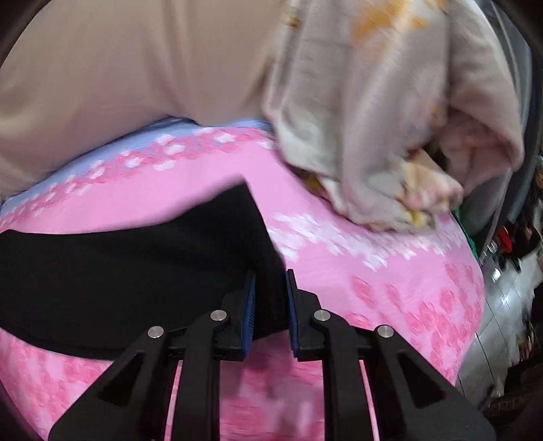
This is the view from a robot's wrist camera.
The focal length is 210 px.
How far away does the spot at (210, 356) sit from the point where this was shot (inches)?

I'd say 2.2 inches.

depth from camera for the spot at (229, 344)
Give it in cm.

It's about 6.4 centimetres away.

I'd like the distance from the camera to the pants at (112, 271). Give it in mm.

Its depth is about 170 millimetres.

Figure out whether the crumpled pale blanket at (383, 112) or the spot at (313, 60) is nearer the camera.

Closer: the crumpled pale blanket at (383, 112)

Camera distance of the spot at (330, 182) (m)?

I'd say 0.305 metres.

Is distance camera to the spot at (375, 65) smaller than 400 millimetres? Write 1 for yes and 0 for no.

1

